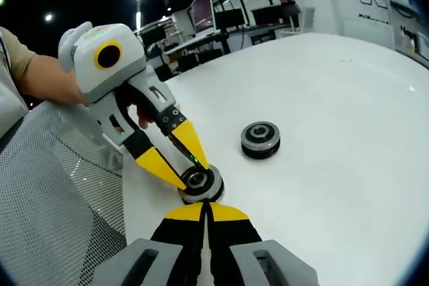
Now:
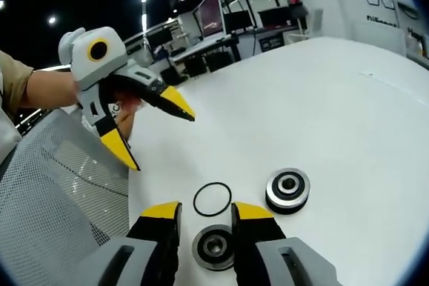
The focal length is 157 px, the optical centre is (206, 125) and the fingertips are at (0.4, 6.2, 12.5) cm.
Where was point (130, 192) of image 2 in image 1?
[124, 175]
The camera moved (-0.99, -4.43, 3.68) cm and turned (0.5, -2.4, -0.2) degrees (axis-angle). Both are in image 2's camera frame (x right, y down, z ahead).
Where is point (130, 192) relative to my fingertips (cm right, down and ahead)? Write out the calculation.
Match in image 1: (124, 175)
Lens distortion: too large to triangulate
Estimated depth ~ 20.4 cm
Right of the camera ~ -11.7 cm
Down from the camera ~ 10.3 cm
From the fingertips = (right, down, depth) - fingertips = (-11.7, 10.3, 20.4) - (0.4, 6.2, 12.5) = (-12.1, 4.1, 7.9) cm
Would closing now pinch that exact spot? no
